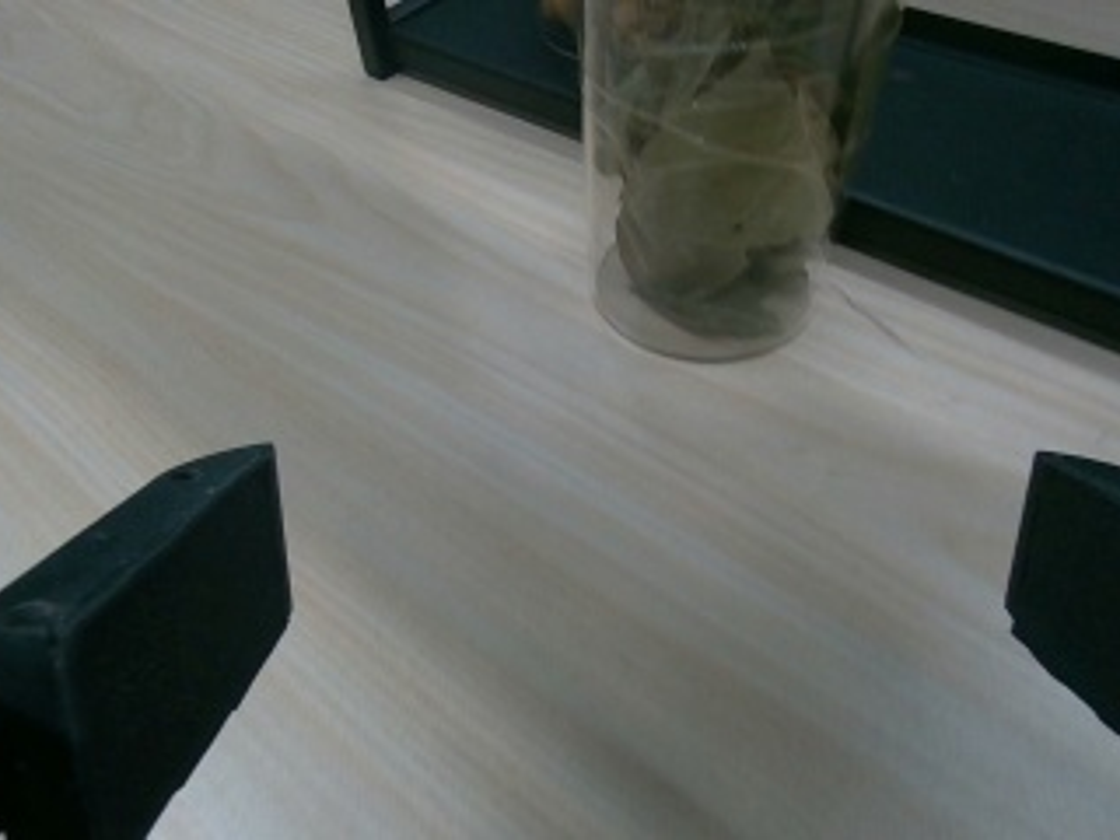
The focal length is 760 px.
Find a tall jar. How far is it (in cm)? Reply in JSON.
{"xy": [729, 82], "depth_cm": 14.7}
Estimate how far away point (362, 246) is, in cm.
23.7
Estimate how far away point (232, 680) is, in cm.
7.6
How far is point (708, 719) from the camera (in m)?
0.149
